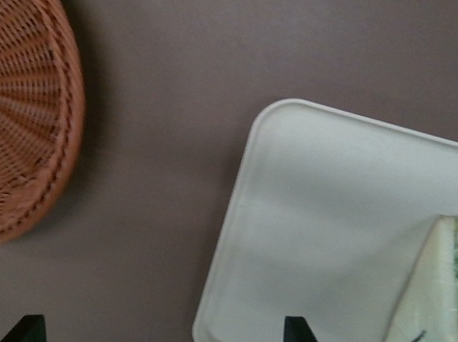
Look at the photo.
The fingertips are 0.209 m off the table.
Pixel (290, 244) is 0.000 m above the table.
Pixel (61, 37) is 0.058 m above the table.
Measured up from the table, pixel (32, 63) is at 0.016 m.
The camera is 0.347 m above the table.
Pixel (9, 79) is 0.016 m above the table.
